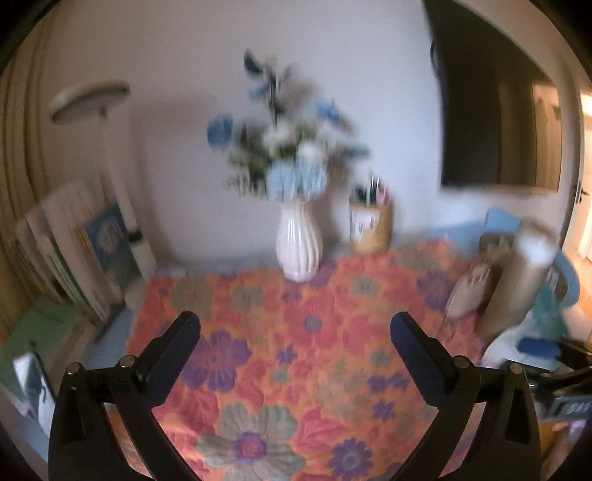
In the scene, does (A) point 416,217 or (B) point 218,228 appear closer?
(B) point 218,228

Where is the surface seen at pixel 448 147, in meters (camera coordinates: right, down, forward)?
(0.338, -0.218, 0.377)

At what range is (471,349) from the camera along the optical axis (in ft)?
0.798

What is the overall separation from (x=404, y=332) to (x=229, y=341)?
0.304 metres

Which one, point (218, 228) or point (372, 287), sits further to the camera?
point (218, 228)

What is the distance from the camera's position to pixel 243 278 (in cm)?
46.7

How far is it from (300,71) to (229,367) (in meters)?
0.547

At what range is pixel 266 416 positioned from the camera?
0.220 metres

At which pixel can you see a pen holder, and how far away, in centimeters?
[370, 226], 46.3 centimeters

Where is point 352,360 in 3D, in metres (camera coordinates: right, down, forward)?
(0.082, 0.157, 0.282)

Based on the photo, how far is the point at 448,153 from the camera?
38.3cm

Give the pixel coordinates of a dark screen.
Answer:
(496, 122)

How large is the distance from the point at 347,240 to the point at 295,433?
456 millimetres

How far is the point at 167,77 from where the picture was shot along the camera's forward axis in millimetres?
323

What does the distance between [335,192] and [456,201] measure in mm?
400

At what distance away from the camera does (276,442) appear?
188 millimetres

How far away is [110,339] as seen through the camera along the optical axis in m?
0.326

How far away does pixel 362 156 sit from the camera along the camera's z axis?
47.0 cm

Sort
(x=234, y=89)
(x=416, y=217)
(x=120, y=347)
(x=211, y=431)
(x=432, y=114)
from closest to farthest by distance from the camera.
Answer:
(x=211, y=431) → (x=120, y=347) → (x=234, y=89) → (x=432, y=114) → (x=416, y=217)
